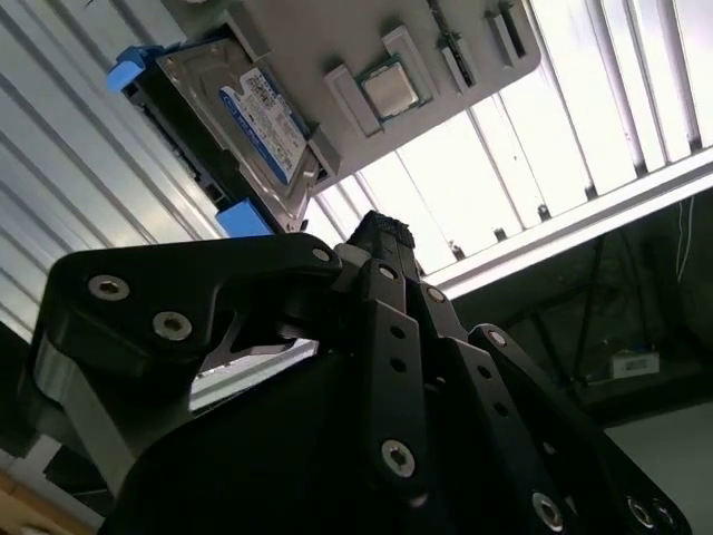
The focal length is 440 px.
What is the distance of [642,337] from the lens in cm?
145.9

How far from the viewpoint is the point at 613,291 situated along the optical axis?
4.502ft

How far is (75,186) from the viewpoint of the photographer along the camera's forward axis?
1.265 feet

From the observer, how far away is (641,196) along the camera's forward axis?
0.365 metres

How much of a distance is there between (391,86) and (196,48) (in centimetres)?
14.1

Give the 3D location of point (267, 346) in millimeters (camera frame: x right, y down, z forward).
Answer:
(-20, 19, 104)

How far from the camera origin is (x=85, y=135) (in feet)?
1.183

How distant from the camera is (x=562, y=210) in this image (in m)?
0.376

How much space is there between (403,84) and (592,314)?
4.462 feet

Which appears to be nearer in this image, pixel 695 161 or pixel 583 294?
pixel 695 161

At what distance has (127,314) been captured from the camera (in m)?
0.070

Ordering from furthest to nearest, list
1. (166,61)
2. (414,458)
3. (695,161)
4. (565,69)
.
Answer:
(695,161), (565,69), (166,61), (414,458)

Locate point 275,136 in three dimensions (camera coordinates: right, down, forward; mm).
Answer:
(-47, -77, 265)

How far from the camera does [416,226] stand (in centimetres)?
39.2

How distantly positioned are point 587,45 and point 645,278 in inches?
50.35

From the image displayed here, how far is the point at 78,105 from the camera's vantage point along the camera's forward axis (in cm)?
34.8

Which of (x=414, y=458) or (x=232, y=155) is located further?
(x=232, y=155)

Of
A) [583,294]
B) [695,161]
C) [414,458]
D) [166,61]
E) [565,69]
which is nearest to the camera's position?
[414,458]

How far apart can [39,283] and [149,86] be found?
14.20 inches

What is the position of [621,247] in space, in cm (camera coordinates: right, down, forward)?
(78.9, -5.2, 129.7)

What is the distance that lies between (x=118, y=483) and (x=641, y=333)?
5.629 ft

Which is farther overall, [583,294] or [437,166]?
[583,294]

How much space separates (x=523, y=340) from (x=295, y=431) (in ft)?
4.986
